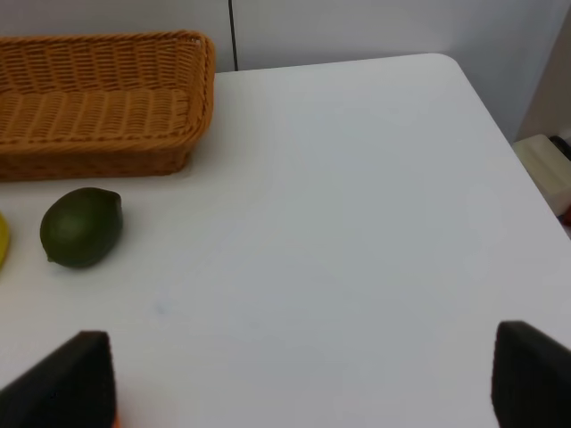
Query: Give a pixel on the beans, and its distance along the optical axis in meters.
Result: I don't see any beans in this image.
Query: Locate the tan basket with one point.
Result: [98, 99]
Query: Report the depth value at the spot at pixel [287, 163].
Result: About 0.559 meters.
